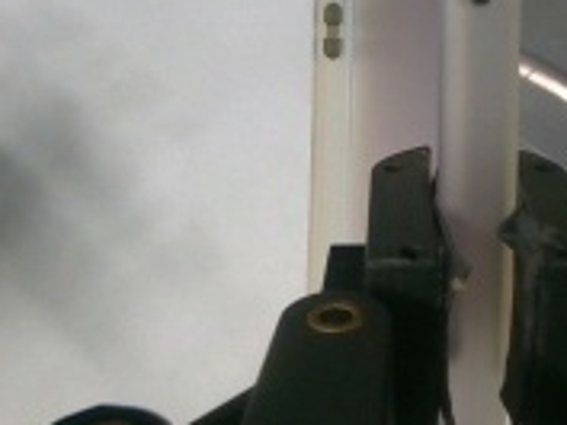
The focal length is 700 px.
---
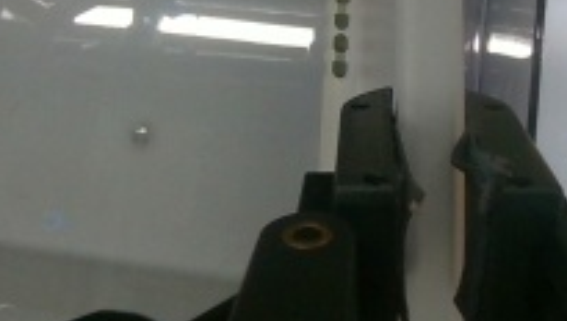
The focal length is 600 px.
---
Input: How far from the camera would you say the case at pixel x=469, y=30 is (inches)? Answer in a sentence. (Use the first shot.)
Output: Along the camera's viewing axis, the case at pixel x=469, y=30 is 3 inches out.
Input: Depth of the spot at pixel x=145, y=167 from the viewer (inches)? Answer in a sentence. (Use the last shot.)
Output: The depth of the spot at pixel x=145, y=167 is 8 inches.
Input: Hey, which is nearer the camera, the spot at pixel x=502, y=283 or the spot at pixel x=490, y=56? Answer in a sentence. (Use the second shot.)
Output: Out of the spot at pixel x=502, y=283 and the spot at pixel x=490, y=56, closest to the camera is the spot at pixel x=502, y=283.
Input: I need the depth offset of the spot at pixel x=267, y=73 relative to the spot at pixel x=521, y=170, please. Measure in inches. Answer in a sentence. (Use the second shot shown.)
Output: The additional distance from the camera to the spot at pixel x=267, y=73, beyond the spot at pixel x=521, y=170, is 5 inches.
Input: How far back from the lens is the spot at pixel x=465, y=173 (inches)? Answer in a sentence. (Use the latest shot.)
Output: The picture puts the spot at pixel x=465, y=173 at a depth of 3 inches.
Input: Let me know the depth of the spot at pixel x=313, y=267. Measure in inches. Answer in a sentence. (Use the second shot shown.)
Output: From where the picture was taken, the spot at pixel x=313, y=267 is about 3 inches away.
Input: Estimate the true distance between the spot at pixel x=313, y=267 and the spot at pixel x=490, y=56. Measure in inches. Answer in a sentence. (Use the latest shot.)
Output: The spot at pixel x=490, y=56 lies at a distance from the spot at pixel x=313, y=267 of about 6 inches.
